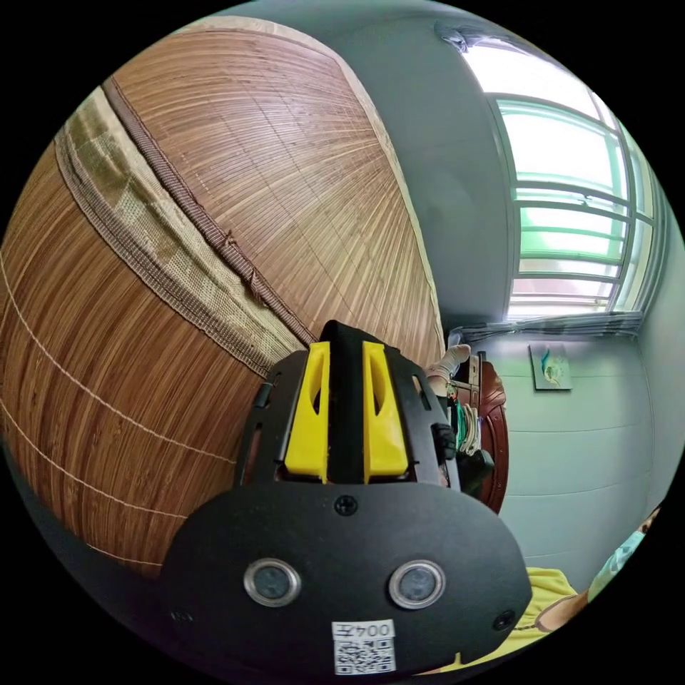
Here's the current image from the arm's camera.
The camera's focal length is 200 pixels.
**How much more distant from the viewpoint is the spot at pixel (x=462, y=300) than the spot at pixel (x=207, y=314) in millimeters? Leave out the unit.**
1779

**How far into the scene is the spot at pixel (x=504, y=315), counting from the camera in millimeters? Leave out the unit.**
1887

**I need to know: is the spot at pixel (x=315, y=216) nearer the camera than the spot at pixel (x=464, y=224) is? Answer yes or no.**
yes

